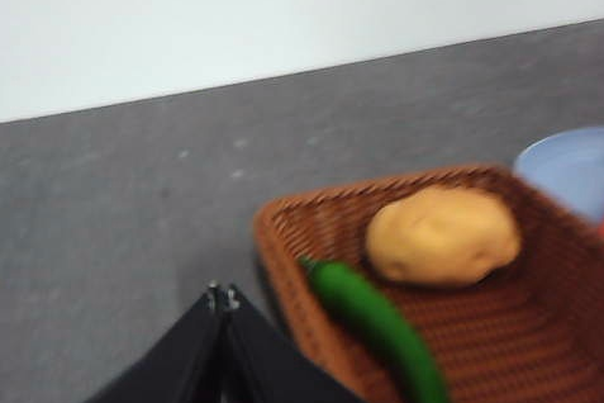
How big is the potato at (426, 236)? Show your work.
Actual size ≈ 9.6 cm
Opposite edges: (366, 236), (519, 236)
Size in the image = 519 - 366 = 153 px
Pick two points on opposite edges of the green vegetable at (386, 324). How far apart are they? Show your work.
Actual size ≈ 2.6 cm
Opposite edges: (365, 343), (400, 313)
Size in the image = sqrt((400 - 365)^2 + (343 - 313)^2) = 46 px
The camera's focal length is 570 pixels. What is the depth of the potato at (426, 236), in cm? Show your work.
Distance from the camera = focal length * actual size / size in the image = 570 * 9.6 / 153 = 35.8 cm
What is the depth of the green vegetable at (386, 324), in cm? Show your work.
Distance from the camera = focal length * actual size / size in the image = 570 * 2.6 / 46 = 32.2 cm
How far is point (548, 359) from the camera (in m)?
0.329
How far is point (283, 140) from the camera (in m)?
0.645
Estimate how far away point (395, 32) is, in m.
0.841
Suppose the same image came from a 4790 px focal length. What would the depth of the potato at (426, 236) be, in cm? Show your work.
Distance from the camera = focal length * actual size / size in the image = 4790 * 9.6 / 153 = 300.5 cm
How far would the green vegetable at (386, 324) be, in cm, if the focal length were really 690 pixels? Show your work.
Distance from the camera = focal length * actual size / size in the image = 690 * 2.6 / 46 = 39.0 cm
